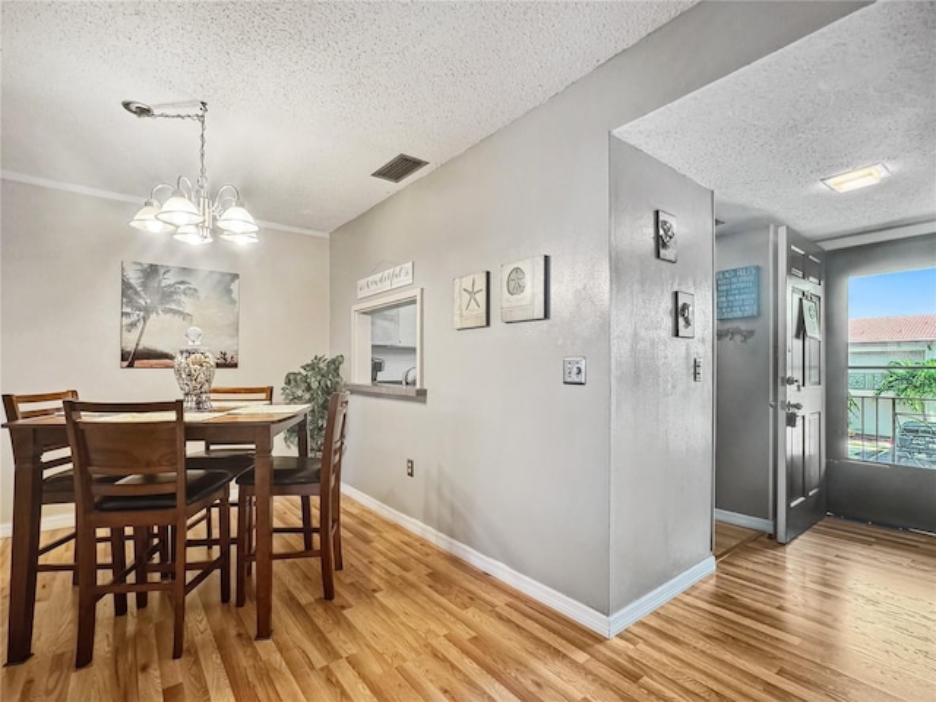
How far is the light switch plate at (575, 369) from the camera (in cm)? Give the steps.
Edges: (574, 356), (574, 385)
Actual size ≈ 13.2 cm
Apparent size = 385 − 356 = 29 px
Focal length ≈ 460 px
Distance from the camera = focal length × actual size ÷ apparent size = 460 × 13.2 ÷ 29 = 209.4 cm
